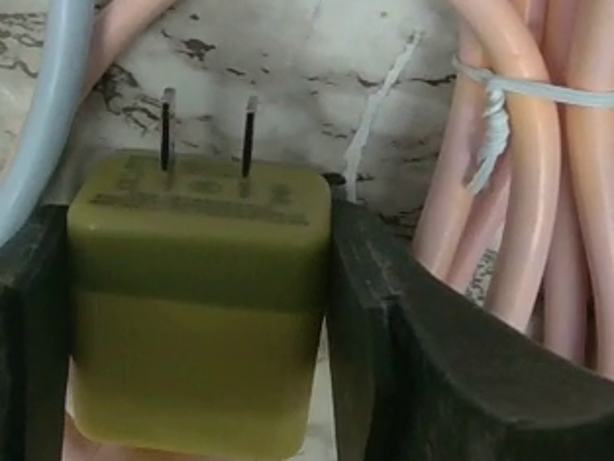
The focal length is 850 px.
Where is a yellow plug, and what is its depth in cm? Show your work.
Pixel: (195, 230)
Edge pixels: (177, 450), (205, 159)
Apparent size = √((205 - 177)² + (450 - 159)²) = 292 px
Real size ≈ 4.8 cm
Distance = focal length · real size / apparent size = 850 · 4.8 / 292 = 14.0 cm
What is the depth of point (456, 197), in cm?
13.0
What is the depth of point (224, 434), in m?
0.139
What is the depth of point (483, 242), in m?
0.132
